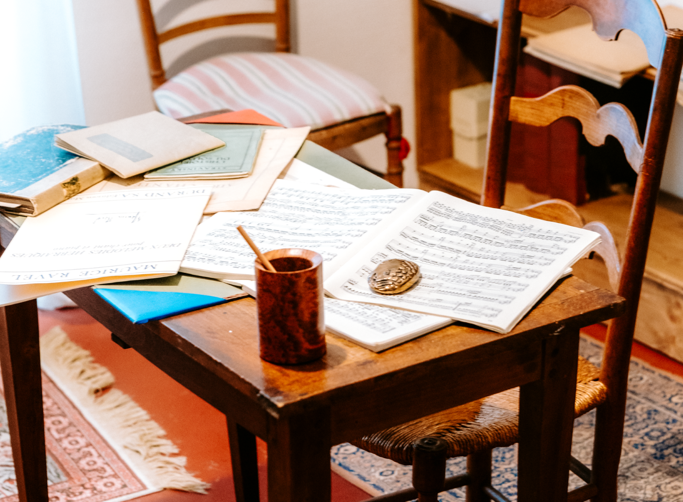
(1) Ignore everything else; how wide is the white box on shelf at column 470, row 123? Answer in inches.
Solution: Around 3.4 in.
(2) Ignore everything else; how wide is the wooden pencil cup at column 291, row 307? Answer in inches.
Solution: Around 2.4 in.
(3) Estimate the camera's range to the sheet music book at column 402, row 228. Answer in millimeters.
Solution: Around 1323 mm.
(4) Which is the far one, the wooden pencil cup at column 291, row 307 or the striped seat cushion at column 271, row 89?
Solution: The striped seat cushion.
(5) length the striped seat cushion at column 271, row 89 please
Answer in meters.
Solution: Around 0.437 m.
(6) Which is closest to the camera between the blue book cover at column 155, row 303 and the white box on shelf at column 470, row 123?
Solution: The blue book cover.
